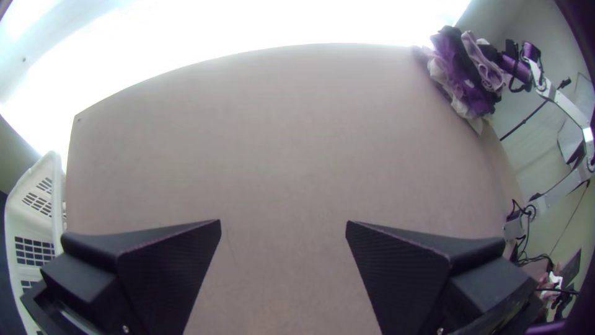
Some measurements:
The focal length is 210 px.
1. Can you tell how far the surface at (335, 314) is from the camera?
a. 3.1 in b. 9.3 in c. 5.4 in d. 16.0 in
b
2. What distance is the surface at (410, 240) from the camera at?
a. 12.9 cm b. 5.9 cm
b
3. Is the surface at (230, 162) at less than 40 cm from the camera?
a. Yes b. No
a
